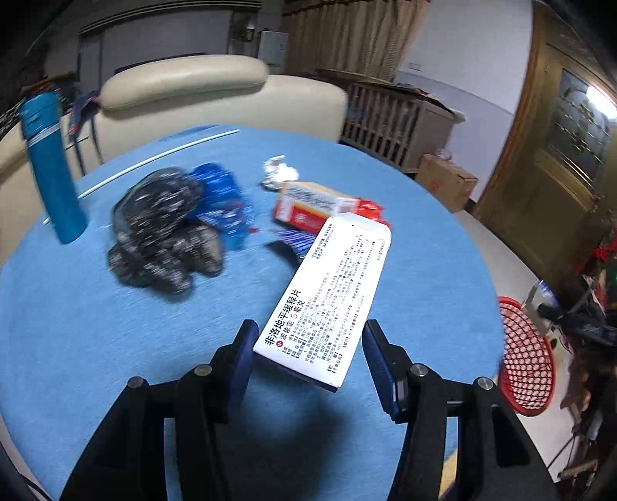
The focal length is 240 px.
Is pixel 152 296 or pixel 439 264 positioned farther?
pixel 439 264

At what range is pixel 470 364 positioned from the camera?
0.604ft

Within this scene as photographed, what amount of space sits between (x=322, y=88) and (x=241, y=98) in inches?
11.76

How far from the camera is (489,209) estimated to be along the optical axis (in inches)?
64.72

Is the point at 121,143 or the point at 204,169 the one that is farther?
the point at 121,143

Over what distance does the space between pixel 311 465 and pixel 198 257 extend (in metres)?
0.190

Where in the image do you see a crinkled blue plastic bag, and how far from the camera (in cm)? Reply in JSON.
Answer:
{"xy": [224, 200], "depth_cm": 20.7}

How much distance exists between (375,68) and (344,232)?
2876 mm

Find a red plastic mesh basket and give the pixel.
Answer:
[528,358]

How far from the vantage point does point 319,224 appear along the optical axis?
241 millimetres

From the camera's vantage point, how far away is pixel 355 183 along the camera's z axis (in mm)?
395

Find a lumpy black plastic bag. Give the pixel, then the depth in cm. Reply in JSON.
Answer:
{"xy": [162, 231], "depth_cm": 17.3}

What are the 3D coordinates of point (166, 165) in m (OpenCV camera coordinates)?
(-0.287, -0.205, 0.392)

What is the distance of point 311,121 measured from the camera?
0.728 m

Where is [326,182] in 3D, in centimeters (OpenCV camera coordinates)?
(3.2, -13.8, 38.0)

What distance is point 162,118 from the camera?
0.471 metres

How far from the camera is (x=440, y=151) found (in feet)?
5.553

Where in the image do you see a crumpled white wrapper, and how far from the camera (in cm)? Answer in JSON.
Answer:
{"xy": [280, 174], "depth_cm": 32.8}

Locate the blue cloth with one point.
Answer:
(96,328)

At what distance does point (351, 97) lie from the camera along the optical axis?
70.69 inches

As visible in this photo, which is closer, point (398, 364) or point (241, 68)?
point (398, 364)

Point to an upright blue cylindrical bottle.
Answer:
(52, 166)

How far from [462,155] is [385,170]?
6.272 feet
